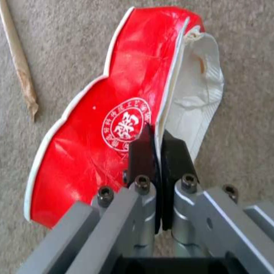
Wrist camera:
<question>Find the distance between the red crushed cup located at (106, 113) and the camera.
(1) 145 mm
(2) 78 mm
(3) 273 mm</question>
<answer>1</answer>
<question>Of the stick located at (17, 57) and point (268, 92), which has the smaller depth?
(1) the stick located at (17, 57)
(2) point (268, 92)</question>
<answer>2</answer>
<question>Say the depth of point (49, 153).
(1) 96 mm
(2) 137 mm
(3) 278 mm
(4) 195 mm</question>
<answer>2</answer>
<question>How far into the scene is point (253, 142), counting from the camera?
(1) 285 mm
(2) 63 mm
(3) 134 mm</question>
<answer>3</answer>
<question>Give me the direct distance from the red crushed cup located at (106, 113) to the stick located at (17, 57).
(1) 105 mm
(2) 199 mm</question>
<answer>2</answer>
